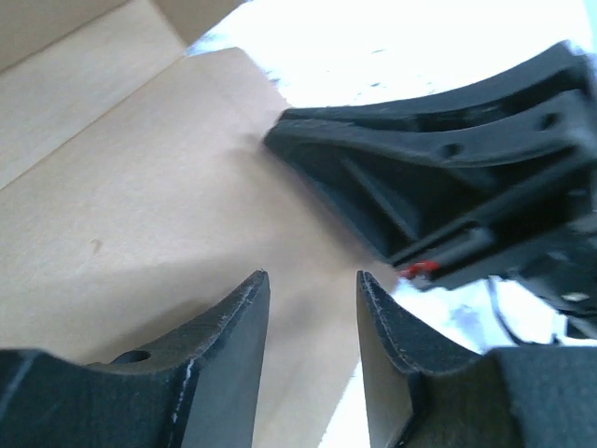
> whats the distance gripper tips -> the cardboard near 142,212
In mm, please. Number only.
73
